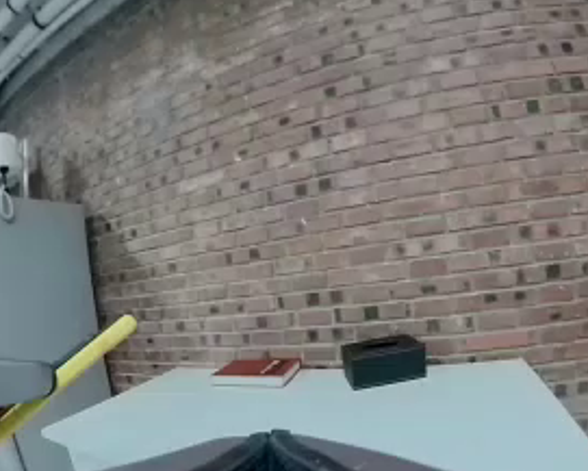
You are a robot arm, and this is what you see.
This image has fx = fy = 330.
### Need depth of point (339, 396) from the camera. Measure in m. Number only.
0.747

### Estimate the true distance between the utility knife at (55, 376) and point (339, 396). Measure in m. Number only.
0.702

### Depth to the utility knife at (55, 376), please. Measure in m. Number only.
0.177

### Is point (287, 307) less than 0.45 m out from the lens? Answer yes or no.
No

### How far does the camera sit from point (218, 365)? Measure in m. Number only.
1.102

